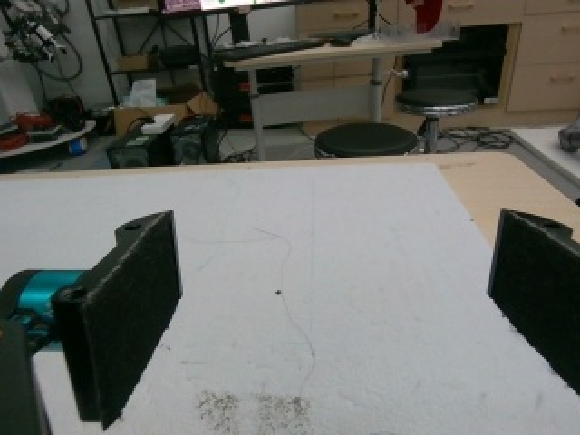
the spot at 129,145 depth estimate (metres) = 1.5
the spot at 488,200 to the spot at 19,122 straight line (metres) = 2.9
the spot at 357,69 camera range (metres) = 2.4
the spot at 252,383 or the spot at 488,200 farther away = spot at 488,200
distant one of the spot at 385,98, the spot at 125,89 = spot at 125,89
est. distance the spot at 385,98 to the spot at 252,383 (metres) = 2.4
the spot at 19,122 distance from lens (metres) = 2.5
